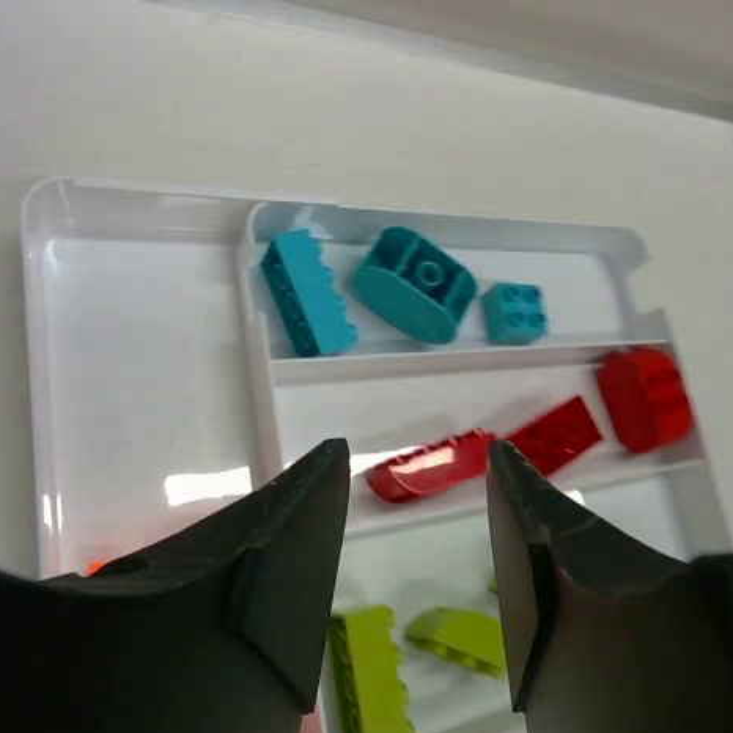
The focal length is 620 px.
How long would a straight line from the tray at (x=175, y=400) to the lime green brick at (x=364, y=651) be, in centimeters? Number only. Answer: 14.1
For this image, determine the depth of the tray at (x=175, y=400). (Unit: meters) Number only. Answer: 0.284
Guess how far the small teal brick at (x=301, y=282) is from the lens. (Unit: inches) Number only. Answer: 11.5
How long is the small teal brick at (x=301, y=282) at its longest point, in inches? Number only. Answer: 2.5
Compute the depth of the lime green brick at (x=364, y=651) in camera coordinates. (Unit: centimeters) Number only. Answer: 25.6
